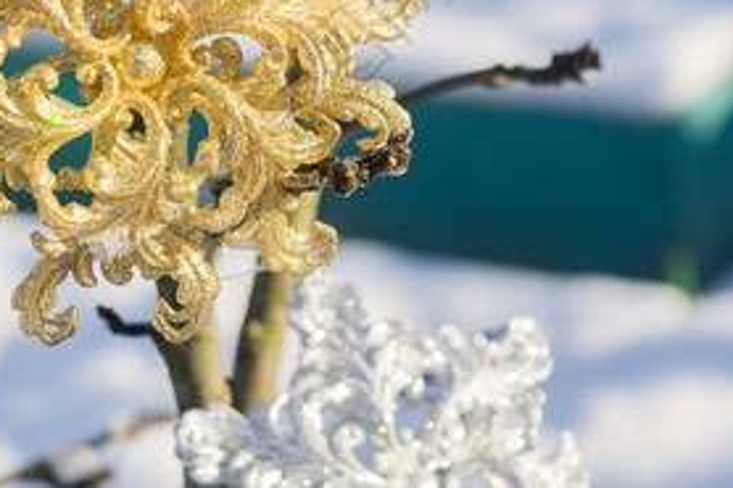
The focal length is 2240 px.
whats closer to the camera the small branch with buds located at 354,167 or the bare tree branch located at 512,75
[A] the small branch with buds
[B] the bare tree branch
A
